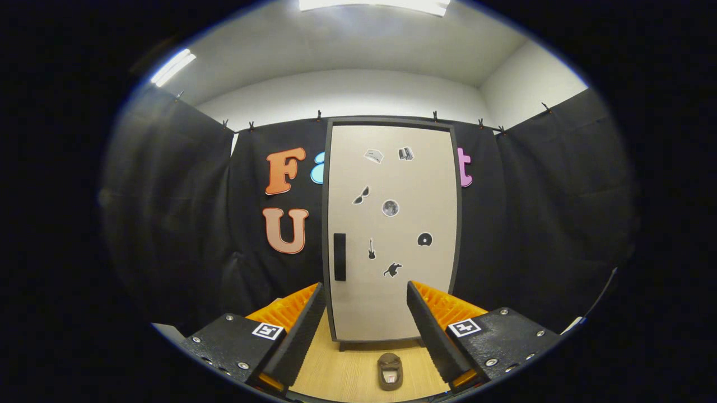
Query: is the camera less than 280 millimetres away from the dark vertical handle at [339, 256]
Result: No
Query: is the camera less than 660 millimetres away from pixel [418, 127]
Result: Yes
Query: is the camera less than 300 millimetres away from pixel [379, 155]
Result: No
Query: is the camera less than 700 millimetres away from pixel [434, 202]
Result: Yes
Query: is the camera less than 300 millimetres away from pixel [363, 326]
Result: No
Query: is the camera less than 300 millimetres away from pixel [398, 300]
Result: No
